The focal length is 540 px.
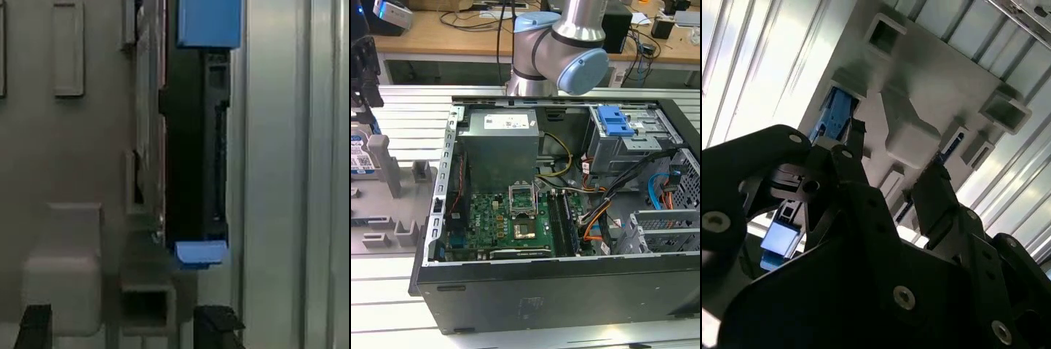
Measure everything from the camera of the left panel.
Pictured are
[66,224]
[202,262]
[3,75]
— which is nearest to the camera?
[202,262]

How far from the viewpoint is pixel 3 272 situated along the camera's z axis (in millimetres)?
330

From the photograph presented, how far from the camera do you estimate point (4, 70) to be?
30.4cm

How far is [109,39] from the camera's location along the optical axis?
31.6cm

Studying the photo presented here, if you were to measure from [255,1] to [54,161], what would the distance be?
0.160m

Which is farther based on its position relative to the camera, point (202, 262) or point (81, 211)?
point (81, 211)

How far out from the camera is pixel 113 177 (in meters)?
0.330

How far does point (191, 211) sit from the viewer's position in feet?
0.606

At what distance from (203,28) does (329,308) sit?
256 millimetres

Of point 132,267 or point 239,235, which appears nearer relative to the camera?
point 132,267

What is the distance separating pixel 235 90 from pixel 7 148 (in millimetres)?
147

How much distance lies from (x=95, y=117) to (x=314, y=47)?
144mm

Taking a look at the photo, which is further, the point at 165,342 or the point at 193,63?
the point at 165,342

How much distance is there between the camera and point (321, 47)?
346mm

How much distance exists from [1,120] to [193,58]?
0.176 m

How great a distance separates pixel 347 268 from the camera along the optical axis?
36.8cm

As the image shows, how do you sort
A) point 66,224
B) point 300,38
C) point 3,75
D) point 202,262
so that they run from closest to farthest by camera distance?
point 202,262 → point 66,224 → point 3,75 → point 300,38

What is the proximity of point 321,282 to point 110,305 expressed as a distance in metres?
0.136

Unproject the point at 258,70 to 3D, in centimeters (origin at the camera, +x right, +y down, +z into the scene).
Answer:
(5.2, -6.6, 34.2)

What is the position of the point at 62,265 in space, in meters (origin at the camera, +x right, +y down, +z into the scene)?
(-0.041, 0.033, 0.193)

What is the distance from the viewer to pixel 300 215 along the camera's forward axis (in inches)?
14.26

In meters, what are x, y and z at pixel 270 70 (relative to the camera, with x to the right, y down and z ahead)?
(0.059, -0.066, 0.343)

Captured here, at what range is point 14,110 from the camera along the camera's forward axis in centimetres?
31.4
